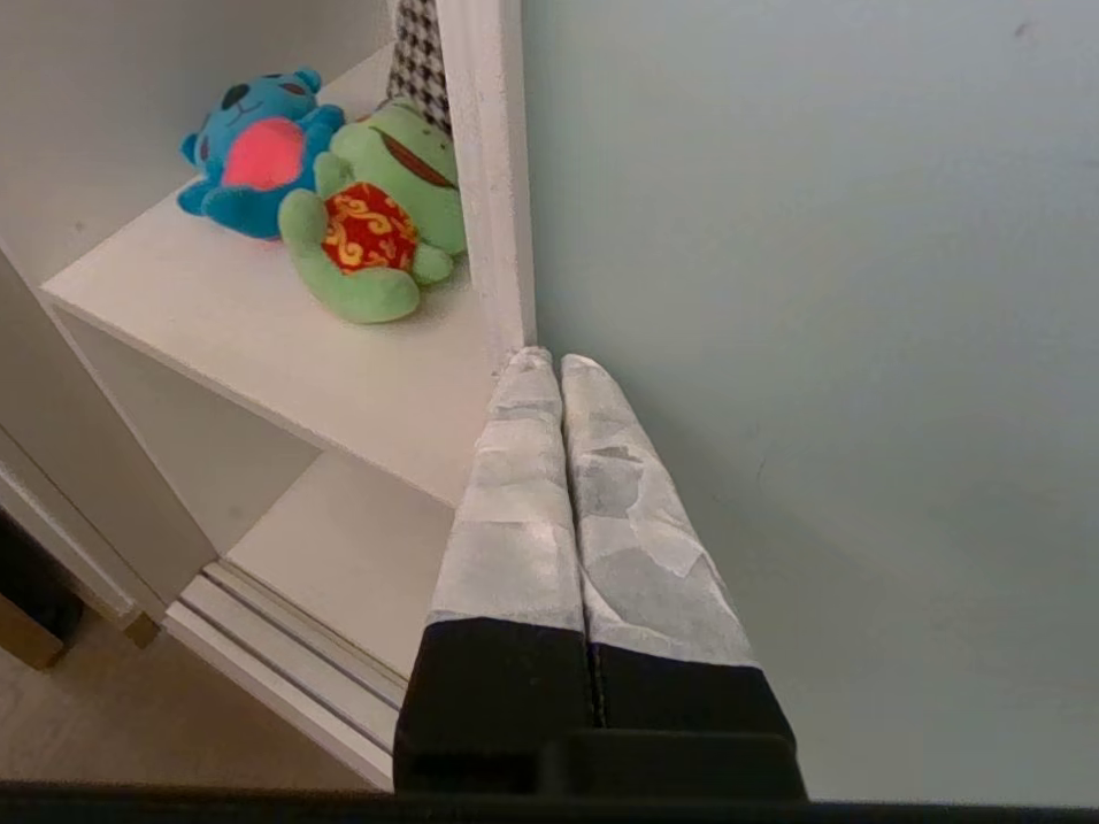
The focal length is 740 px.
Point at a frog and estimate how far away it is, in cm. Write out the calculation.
Pixel: (371, 230)
Endpoints: (320, 154), (446, 279)
Span in pixels = √((446 − 320)² + (279 − 154)²) = 177 px
True span ≈ 12.4 cm
Distance = focal length × true span / span in pixels = 740 × 12.4 / 177 = 51.8 cm
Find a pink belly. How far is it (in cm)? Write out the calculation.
Pixel: (264, 159)
Endpoints: (260, 188), (266, 120)
Span in pixels = √((266 − 260)² + (188 − 120)²) = 68 px
True span ≈ 5.5 cm
Distance = focal length × true span / span in pixels = 740 × 5.5 / 68 = 59.9 cm
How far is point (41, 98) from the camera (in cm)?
54.7
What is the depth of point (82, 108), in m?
0.574
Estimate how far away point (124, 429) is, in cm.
74.3
